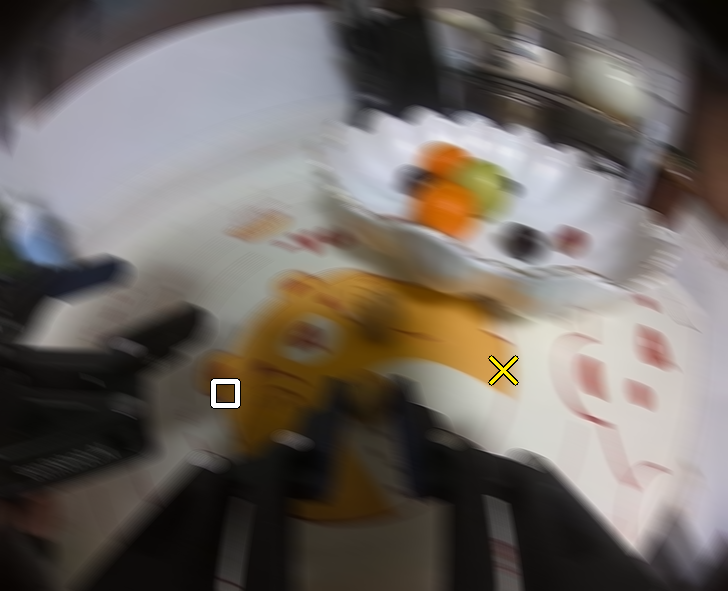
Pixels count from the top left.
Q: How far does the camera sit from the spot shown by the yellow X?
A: 0.138 metres
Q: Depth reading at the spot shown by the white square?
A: 0.134 metres
